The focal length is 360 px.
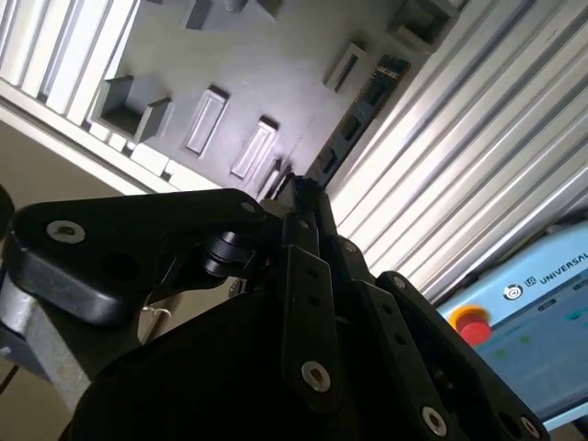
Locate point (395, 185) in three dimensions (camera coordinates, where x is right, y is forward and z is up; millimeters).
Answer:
(94, 331, 32)

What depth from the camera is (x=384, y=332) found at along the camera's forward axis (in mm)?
81

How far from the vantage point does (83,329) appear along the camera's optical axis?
6.6 centimetres

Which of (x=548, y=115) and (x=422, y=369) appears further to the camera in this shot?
(x=548, y=115)

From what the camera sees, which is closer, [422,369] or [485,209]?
[422,369]

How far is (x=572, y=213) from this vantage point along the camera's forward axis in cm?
33.5

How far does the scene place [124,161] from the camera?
0.333 meters

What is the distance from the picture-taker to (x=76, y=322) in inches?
2.60

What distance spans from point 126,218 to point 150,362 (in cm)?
3.5

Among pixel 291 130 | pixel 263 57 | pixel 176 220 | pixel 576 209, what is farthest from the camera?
pixel 576 209

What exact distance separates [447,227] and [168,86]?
280 millimetres

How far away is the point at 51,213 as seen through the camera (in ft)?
0.239

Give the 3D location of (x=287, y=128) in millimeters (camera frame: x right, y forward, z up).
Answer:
(-5, 305, 77)

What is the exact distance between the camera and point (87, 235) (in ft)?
0.239

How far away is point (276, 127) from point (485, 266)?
0.822 feet

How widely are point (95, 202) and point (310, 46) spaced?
0.794ft

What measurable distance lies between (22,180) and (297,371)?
39.3 centimetres

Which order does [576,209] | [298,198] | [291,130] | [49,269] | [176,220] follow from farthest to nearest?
[576,209]
[291,130]
[298,198]
[176,220]
[49,269]

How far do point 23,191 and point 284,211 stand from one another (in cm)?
34.6

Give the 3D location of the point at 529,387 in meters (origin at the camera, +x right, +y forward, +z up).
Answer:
(0.260, 0.394, -0.184)

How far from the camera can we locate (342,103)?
0.294 metres

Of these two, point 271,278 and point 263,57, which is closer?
point 271,278

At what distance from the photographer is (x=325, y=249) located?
0.413 ft
